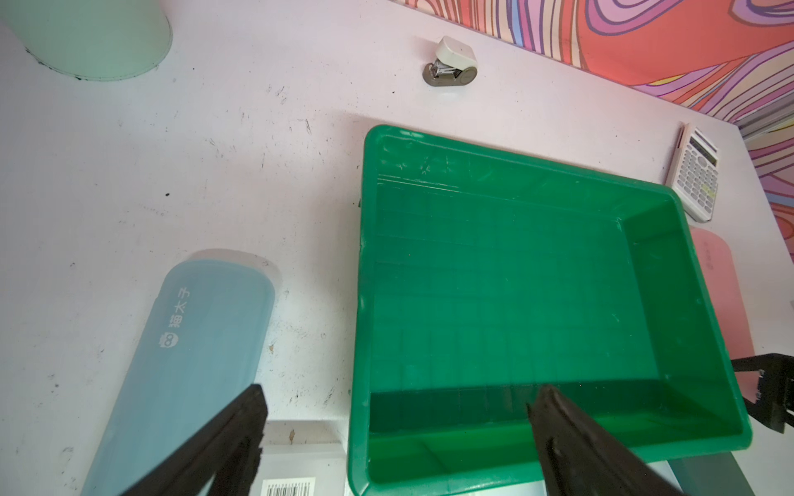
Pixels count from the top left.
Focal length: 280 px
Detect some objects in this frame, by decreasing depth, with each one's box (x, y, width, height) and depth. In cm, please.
- white calculator: [666, 124, 52, 98]; 43.4 cm
- green plastic tray: [348, 126, 403, 370]; 28.9 cm

